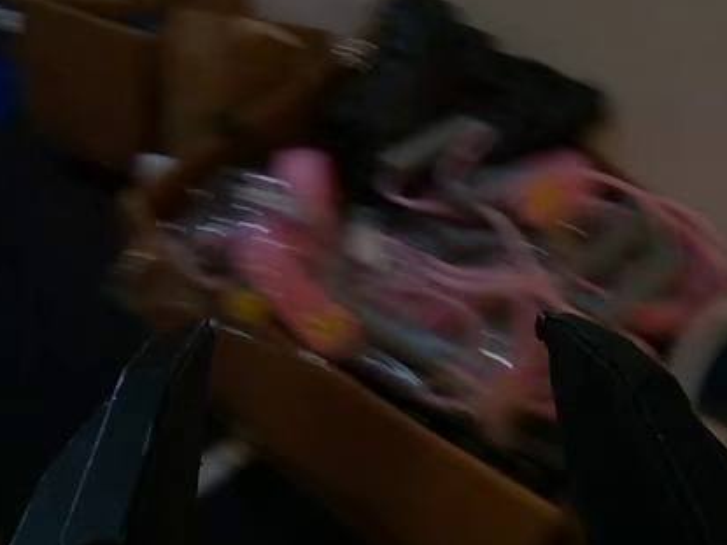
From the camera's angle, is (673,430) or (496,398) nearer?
(673,430)

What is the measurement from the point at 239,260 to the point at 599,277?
1.001ft

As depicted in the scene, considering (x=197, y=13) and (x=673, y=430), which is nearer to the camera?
(x=673, y=430)

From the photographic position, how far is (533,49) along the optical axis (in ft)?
2.602

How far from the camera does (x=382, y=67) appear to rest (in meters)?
0.757

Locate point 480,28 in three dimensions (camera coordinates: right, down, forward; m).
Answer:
(0.135, -0.284, 0.823)

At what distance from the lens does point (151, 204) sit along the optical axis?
2.246 feet

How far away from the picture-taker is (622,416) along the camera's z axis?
8.7 centimetres

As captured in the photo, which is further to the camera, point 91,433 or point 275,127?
point 275,127

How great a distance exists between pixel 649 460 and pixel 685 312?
586 mm

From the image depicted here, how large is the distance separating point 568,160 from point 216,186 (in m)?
0.323

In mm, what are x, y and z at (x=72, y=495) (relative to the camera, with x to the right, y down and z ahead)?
(-29, 22, 70)

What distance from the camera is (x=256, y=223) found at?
0.598 metres

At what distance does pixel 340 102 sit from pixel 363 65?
48 mm

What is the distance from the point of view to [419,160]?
70.7 centimetres

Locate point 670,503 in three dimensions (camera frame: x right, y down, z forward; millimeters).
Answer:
(31, 23, 75)

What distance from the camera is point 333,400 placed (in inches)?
23.63

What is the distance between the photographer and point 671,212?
69.0 centimetres

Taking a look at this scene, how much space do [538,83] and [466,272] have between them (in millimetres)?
272

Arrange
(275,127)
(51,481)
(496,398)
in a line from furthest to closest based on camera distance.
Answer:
(275,127) > (496,398) > (51,481)

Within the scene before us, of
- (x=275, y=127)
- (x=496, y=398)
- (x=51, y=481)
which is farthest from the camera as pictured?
(x=275, y=127)

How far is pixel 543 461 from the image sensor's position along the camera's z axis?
1.821ft

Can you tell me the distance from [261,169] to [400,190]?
6.64 inches
